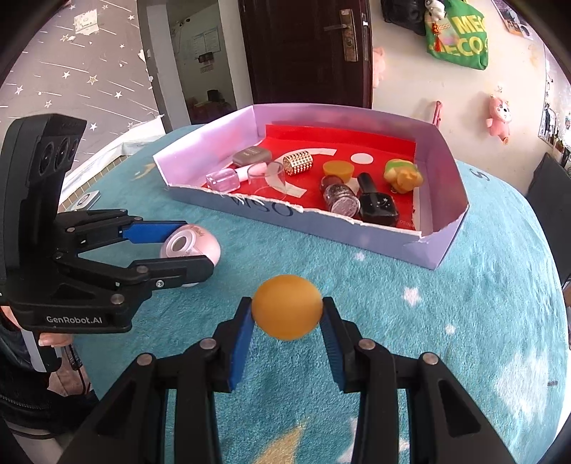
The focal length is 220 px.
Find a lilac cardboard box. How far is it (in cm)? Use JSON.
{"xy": [446, 246], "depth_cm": 12.9}
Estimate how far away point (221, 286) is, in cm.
16.4
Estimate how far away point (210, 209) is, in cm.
23.3
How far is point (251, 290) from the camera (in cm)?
15.9
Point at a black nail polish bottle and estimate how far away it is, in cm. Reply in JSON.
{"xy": [377, 205], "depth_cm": 17.6}
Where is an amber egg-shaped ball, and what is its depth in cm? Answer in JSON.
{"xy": [286, 307], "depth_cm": 10.2}
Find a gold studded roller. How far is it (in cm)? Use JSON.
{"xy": [298, 162], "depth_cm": 24.7}
